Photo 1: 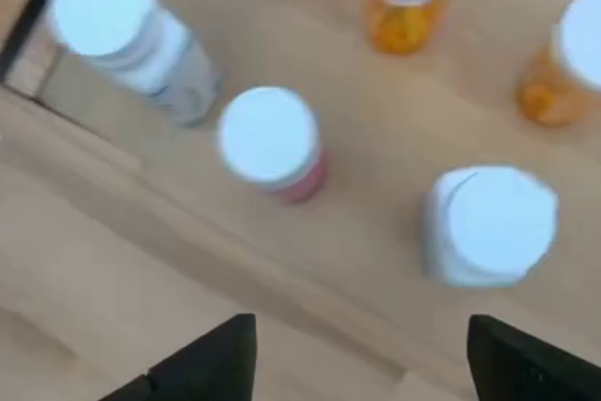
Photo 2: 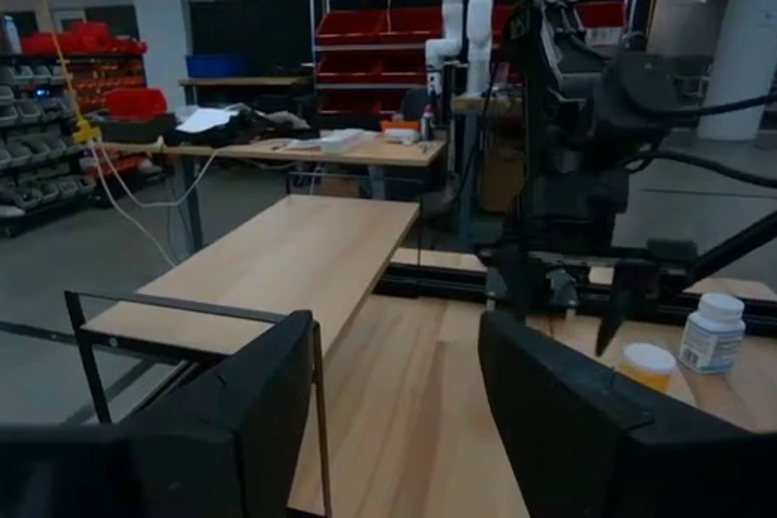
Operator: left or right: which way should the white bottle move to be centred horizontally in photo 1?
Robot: Left
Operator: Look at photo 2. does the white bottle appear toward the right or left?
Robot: Right
